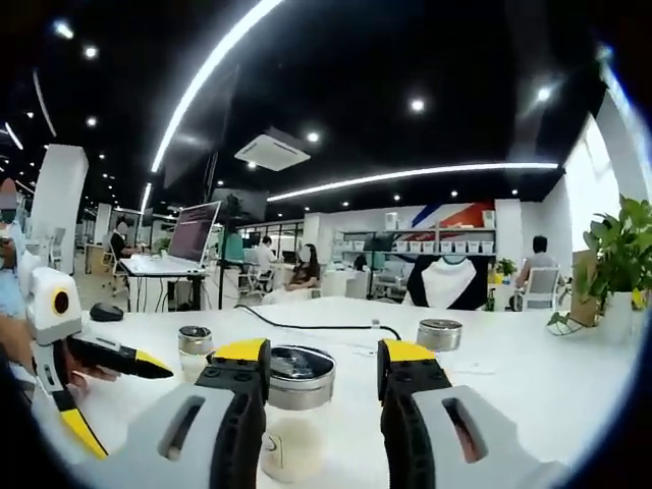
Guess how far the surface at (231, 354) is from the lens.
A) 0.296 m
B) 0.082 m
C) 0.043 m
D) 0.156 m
B
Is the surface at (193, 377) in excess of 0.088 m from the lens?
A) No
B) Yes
B
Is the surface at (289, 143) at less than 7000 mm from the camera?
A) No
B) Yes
B
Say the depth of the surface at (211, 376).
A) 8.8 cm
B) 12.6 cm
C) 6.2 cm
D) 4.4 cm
C
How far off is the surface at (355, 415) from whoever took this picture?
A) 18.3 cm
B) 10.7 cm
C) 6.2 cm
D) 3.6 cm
A
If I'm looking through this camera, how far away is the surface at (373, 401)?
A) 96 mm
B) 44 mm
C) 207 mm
C
